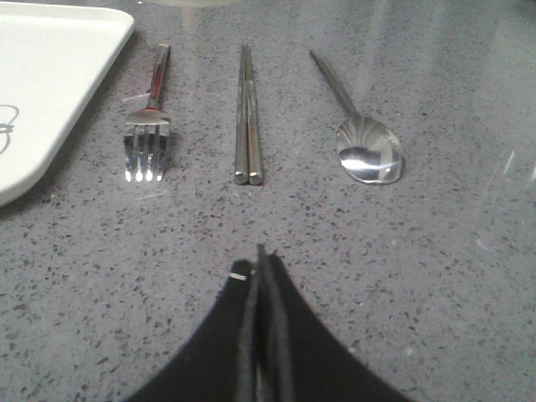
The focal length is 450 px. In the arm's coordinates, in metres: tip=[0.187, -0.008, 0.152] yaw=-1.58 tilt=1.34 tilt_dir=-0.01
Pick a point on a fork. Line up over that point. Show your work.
Fork: at (146, 133)
Going straight down, the gripper lands at: (261, 394)
Offset right in the image ≈ -0.060 m
Offset up in the image ≈ 0.135 m
Image right, in the arm's axes = (cos(yaw), sin(yaw)) = (cos(-1.58), sin(-1.58)) = (-0.009, -1.000)
Image up, in the arm's axes = (-sin(yaw), cos(yaw)) = (1.000, -0.009)
Move = offset right * image right + offset up * image up = -0.060 * (-0.009, -1.000) + 0.135 * (1.000, -0.009) = (0.136, 0.059) m
New position = tip + move = (0.187, -0.008) + (0.136, 0.059) = (0.323, 0.051) m
Distance to move = sqrt(0.136^2 + 0.059^2) = 0.148 m
Lined up to begin with (within 0.02 m)? 0.148 >= 0.02, so no
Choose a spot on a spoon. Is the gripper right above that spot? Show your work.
Spoon: at (364, 146)
Going straight down, the gripper lands at: (261, 394)
Offset right in the image ≈ 0.061 m
Offset up in the image ≈ 0.145 m
Image right, in the arm's axes = (cos(yaw), sin(yaw)) = (cos(-1.58), sin(-1.58)) = (-0.009, -1.000)
Image up, in the arm's axes = (-sin(yaw), cos(yaw)) = (1.000, -0.009)
Move = offset right * image right + offset up * image up = 0.061 * (-0.009, -1.000) + 0.145 * (1.000, -0.009) = (0.144, -0.062) m
New position = tip + move = (0.187, -0.008) + (0.144, -0.062) = (0.331, -0.070) m
Distance to move = sqrt(0.144^2 + (-0.062)^2) = 0.157 m
Lined up (within 0.02 m)? 0.157 >= 0.02, so no
